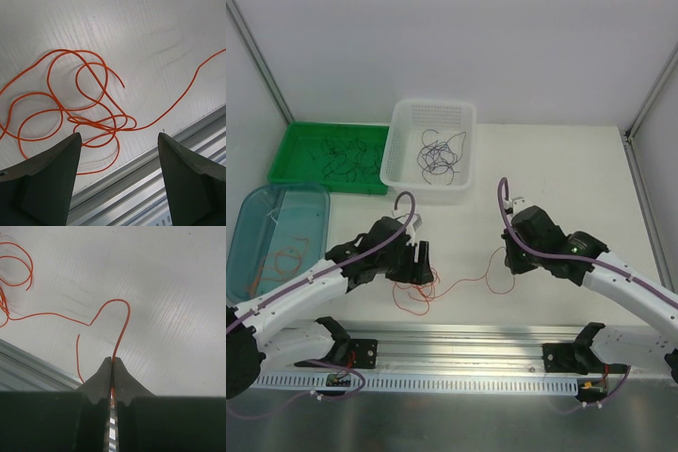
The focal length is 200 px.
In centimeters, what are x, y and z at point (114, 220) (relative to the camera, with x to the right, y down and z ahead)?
(0.2, 15.7, 28.0)

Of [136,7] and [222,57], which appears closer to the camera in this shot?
[136,7]

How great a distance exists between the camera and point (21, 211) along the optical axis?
2.55 inches

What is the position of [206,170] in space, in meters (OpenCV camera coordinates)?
(0.037, 0.023, 0.076)

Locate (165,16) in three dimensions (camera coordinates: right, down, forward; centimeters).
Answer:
(5.6, -10.5, 21.1)

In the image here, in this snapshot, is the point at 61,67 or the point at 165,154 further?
the point at 61,67

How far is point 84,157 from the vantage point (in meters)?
0.229

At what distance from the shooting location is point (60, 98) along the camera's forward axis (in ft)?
0.653

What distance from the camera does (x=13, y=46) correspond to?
0.563 feet

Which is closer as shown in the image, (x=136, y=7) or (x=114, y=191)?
(x=136, y=7)

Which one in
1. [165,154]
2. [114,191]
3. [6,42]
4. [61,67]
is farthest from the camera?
[114,191]

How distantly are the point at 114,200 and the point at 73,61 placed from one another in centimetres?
19.1

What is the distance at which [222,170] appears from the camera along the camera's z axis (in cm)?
7.7

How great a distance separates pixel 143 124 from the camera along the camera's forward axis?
0.245 metres

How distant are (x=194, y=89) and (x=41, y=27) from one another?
0.642ft

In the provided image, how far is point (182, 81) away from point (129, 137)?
0.098 meters

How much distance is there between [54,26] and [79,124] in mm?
100

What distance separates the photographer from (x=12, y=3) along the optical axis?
0.163 meters

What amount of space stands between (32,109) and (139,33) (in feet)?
0.445

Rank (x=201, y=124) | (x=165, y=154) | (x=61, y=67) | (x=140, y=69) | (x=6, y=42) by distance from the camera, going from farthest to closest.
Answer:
(x=201, y=124) > (x=140, y=69) > (x=61, y=67) > (x=6, y=42) > (x=165, y=154)

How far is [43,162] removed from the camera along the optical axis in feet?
0.295

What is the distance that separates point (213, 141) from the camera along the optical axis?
0.308 metres
